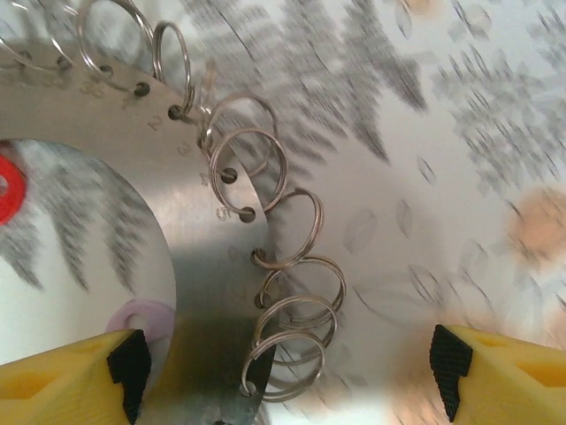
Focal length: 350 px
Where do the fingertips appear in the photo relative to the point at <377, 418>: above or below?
above
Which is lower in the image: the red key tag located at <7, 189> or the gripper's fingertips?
the gripper's fingertips
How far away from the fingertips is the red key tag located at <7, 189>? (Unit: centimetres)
9 centimetres
